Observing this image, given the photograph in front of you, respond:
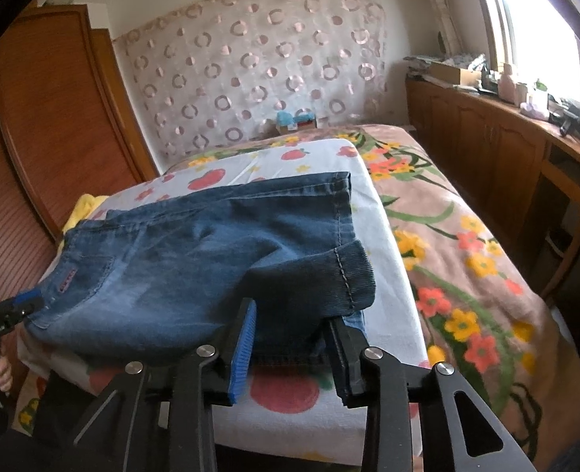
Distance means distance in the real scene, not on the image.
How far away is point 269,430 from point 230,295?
0.096 m

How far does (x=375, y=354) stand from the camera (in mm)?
74

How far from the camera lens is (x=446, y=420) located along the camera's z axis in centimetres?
4.2

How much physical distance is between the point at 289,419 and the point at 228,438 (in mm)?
43

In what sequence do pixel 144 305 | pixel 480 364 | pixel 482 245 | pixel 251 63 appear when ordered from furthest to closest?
pixel 251 63 → pixel 482 245 → pixel 480 364 → pixel 144 305

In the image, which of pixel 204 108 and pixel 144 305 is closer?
pixel 144 305

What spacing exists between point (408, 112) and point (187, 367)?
90.80 inches

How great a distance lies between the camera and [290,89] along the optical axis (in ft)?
5.780

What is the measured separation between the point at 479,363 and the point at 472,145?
1273 mm

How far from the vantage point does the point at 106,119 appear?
3.130 ft

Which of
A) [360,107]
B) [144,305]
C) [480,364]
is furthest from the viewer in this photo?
[360,107]

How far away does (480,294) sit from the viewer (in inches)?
14.60

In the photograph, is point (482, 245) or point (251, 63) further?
point (251, 63)

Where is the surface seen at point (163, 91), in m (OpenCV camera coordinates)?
(-1.118, -1.296, 1.683)

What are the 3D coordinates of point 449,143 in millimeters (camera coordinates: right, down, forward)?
(1048, -617, 1276)

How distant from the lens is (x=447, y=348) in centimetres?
32.5

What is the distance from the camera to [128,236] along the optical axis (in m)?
0.289

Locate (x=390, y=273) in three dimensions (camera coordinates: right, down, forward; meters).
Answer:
(0.082, 0.031, 0.187)

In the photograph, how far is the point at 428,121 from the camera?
1.473 m

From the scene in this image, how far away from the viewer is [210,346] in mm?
78

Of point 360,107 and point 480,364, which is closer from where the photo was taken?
point 480,364

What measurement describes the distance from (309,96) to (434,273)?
1.823 metres

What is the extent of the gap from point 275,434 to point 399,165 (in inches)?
37.43
